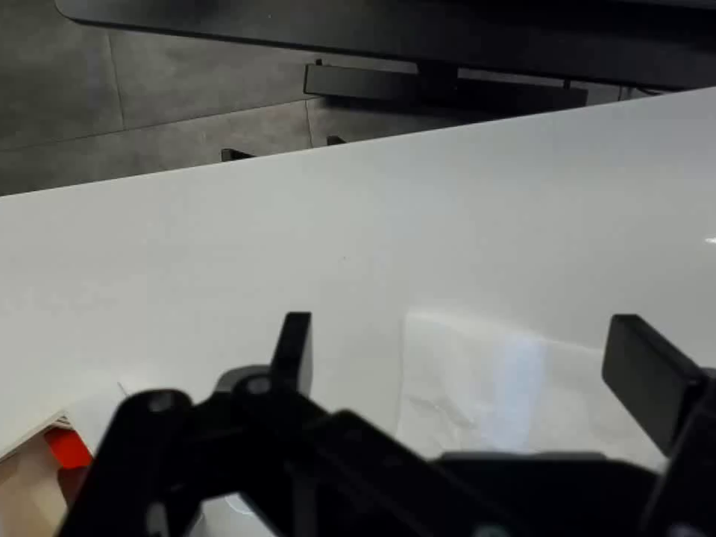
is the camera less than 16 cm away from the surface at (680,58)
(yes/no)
no
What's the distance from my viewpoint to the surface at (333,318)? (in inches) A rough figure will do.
16 in
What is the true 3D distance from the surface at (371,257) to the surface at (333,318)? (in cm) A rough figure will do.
5 cm
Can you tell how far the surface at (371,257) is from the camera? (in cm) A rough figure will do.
40 cm
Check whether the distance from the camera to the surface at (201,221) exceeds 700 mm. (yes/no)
no
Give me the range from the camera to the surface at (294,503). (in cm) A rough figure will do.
10 cm
